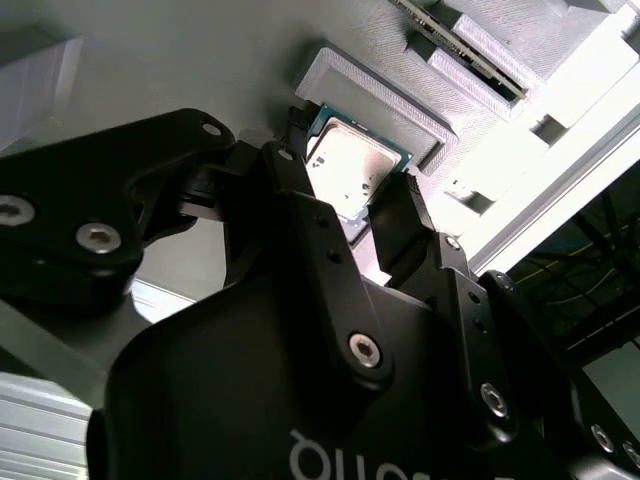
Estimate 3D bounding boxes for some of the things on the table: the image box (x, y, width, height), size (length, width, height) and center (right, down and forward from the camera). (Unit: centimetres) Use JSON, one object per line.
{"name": "gray plastic block", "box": [407, 3, 136, 117], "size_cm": [3.5, 1.6, 3.0], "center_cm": [4.6, -5.7, 12.4]}

